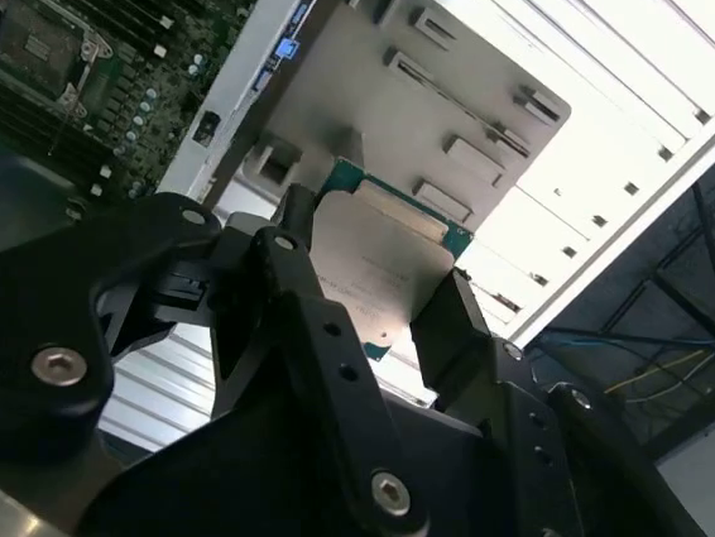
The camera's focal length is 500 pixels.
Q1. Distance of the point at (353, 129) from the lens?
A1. 43.8 cm

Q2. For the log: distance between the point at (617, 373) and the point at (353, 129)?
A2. 149.6 cm

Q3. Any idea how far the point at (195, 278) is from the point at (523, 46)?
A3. 40.6 cm

